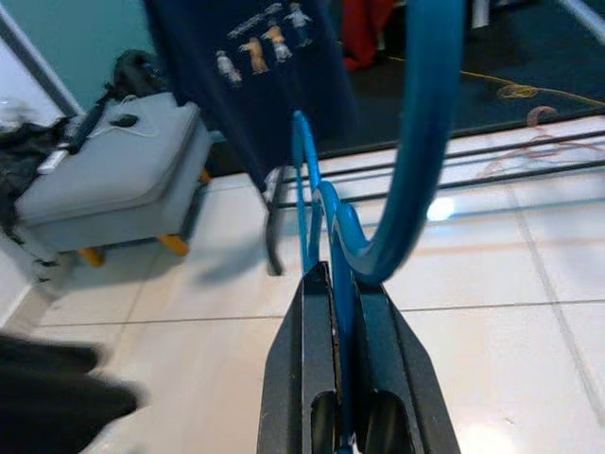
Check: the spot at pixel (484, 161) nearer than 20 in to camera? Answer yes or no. no
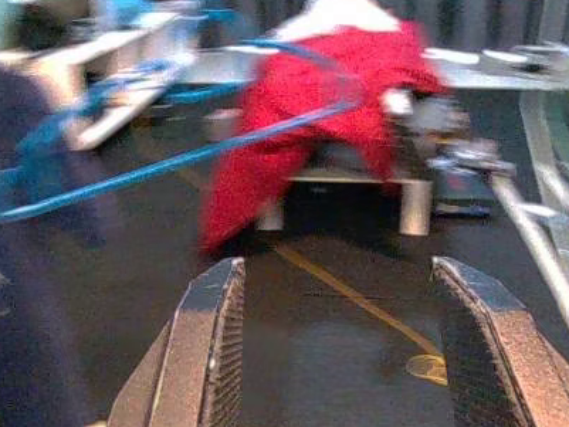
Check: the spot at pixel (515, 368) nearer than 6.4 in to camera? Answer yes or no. yes
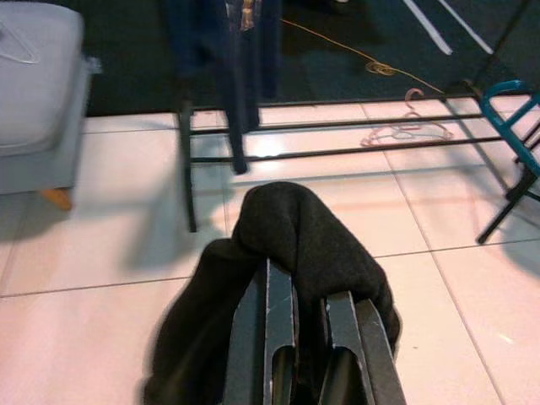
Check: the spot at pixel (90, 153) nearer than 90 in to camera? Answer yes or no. yes
